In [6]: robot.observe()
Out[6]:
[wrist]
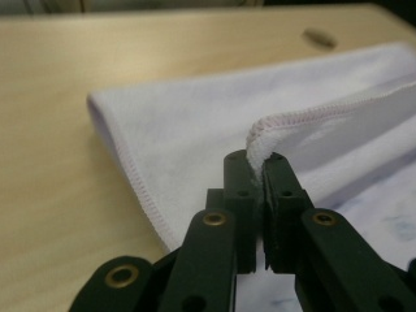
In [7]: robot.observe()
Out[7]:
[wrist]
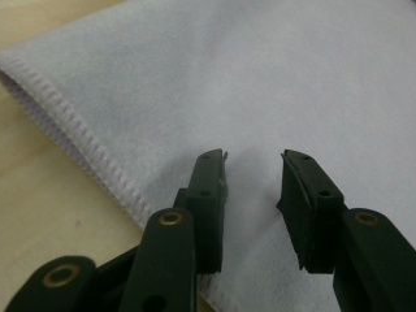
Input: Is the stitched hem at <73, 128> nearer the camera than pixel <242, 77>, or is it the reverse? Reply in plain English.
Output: Of the two, the stitched hem at <73, 128> and pixel <242, 77>, the one nearest the camera is the stitched hem at <73, 128>.
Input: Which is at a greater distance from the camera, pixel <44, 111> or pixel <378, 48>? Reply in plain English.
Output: Comparing how far pixel <44, 111> and pixel <378, 48> are from the camera, the farther is pixel <378, 48>.
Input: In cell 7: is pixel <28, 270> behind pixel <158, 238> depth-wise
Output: Yes
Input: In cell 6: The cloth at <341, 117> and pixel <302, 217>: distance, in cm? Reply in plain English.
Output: Straight-line distance, the cloth at <341, 117> to pixel <302, 217>: 9.4 cm.
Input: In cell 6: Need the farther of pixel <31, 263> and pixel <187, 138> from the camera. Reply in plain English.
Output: Of pixel <31, 263> and pixel <187, 138>, the one farther from the camera is pixel <187, 138>.
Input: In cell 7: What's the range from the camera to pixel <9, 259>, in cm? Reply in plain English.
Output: Measured from the camera, pixel <9, 259> is 9.2 cm away.
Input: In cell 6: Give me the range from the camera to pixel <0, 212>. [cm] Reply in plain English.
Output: From where the picture was taken, pixel <0, 212> is about 15.7 cm away.
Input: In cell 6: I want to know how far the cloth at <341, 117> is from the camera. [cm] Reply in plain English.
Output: The range from the camera to the cloth at <341, 117> is 14.2 cm.
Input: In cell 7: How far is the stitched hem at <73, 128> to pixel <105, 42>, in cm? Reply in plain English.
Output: The estimated distance from pixel <105, 42> to the stitched hem at <73, 128> is 4.0 cm.
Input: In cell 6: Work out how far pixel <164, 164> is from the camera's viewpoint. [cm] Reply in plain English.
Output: Measured from the camera, pixel <164, 164> is 16.7 cm away.
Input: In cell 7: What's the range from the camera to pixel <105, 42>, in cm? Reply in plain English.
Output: The range from the camera to pixel <105, 42> is 10.8 cm.
